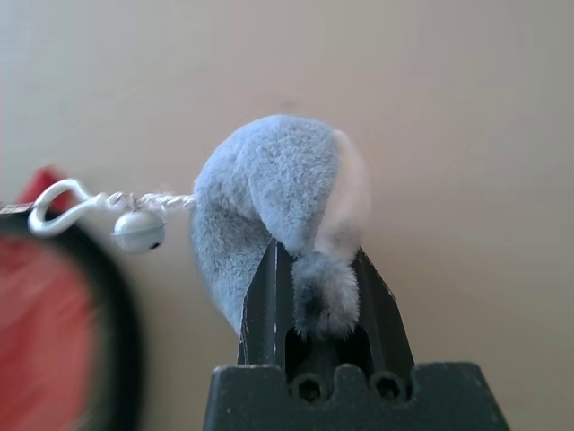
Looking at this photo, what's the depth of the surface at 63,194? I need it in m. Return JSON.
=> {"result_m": 0.176}
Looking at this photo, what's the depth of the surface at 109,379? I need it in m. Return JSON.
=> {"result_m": 0.133}
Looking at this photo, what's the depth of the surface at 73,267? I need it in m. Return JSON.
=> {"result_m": 0.154}
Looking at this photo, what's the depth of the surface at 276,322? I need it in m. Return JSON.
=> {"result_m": 0.081}
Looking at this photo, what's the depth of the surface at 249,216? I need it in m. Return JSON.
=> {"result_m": 0.115}
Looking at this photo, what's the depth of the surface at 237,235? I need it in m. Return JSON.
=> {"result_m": 0.117}
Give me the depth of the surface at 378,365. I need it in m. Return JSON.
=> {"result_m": 0.072}
